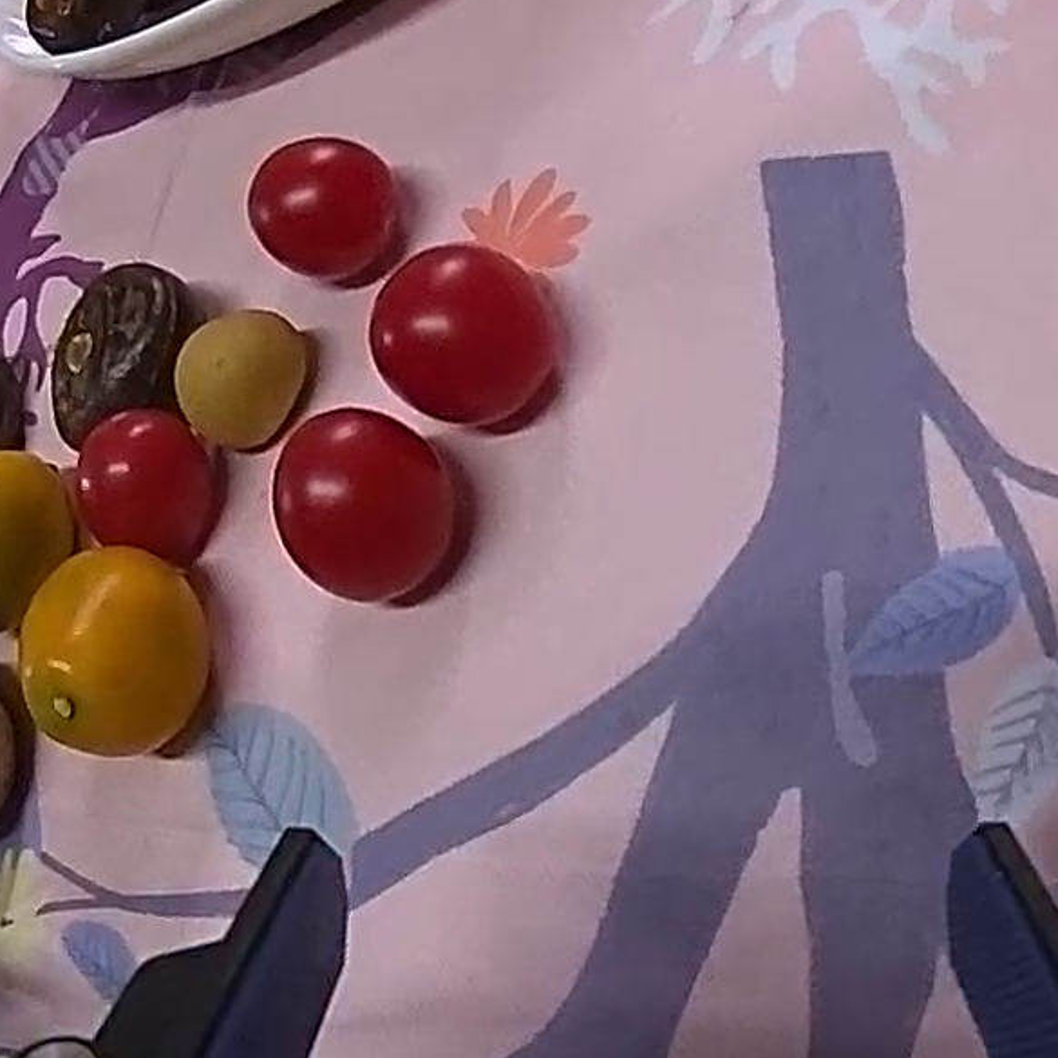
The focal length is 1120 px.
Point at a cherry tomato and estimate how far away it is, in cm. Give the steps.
Location: (360, 487)
Edge pixels: (364, 409), (364, 601)
Size in the image = 601 - 409 = 192 px
Real size ≈ 3.1 cm
Depth = focal length · real size / size in the image = 1120 · 3.1 / 192 = 18.1 cm
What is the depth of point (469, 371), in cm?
18.0
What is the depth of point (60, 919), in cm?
19.9
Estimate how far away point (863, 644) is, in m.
0.162
